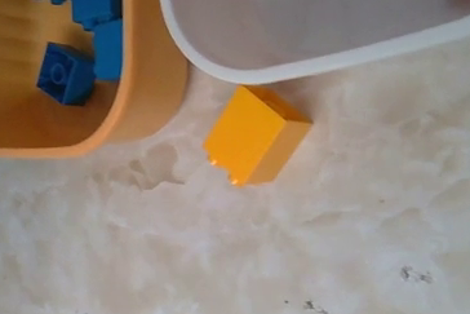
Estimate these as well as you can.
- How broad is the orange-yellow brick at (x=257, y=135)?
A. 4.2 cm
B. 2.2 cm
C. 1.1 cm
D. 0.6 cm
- A. 4.2 cm
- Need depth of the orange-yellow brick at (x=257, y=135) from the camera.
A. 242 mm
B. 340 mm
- A. 242 mm
